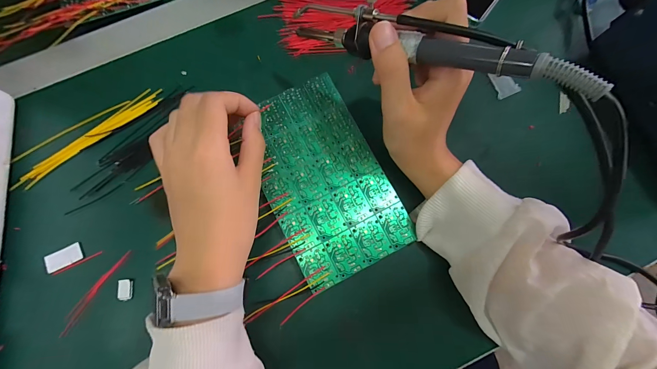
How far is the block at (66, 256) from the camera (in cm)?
24.6
